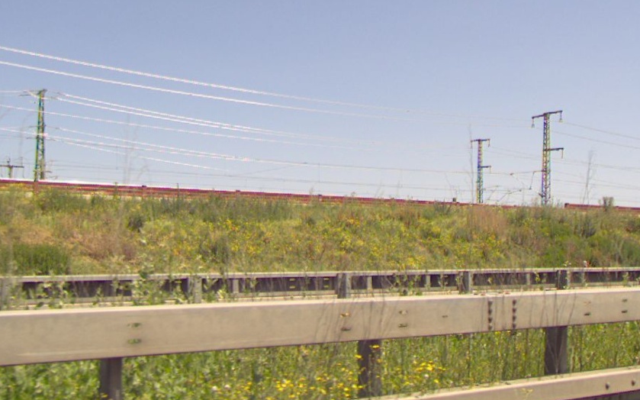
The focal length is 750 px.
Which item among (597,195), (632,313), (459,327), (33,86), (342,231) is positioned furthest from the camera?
(33,86)

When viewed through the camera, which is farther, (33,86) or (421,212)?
(33,86)

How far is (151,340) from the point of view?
287 centimetres

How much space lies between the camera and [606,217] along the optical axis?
147ft

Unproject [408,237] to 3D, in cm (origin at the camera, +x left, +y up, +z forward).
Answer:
(-406, -166, 3518)

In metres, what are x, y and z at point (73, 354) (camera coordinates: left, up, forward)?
(0.90, -0.54, 2.68)

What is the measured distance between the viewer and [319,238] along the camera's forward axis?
106 feet

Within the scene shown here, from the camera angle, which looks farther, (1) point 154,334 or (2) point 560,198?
(2) point 560,198

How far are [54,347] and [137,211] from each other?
26770mm

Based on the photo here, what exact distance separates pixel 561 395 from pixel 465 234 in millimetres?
34722

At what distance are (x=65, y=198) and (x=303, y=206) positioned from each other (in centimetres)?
1124

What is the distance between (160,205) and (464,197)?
21301mm

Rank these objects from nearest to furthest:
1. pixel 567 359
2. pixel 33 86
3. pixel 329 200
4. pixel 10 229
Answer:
pixel 567 359
pixel 10 229
pixel 329 200
pixel 33 86

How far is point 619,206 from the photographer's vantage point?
46474mm

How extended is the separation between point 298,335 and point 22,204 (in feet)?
94.5

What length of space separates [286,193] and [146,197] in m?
9.03

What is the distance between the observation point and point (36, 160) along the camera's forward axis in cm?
6675

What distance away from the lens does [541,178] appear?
68.4m

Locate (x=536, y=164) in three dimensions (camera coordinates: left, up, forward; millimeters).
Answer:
(-19393, 2988, 68788)

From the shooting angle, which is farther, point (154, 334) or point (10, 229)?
point (10, 229)

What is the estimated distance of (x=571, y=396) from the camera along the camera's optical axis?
13.0 feet

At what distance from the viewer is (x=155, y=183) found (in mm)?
35711

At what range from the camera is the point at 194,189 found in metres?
37.0
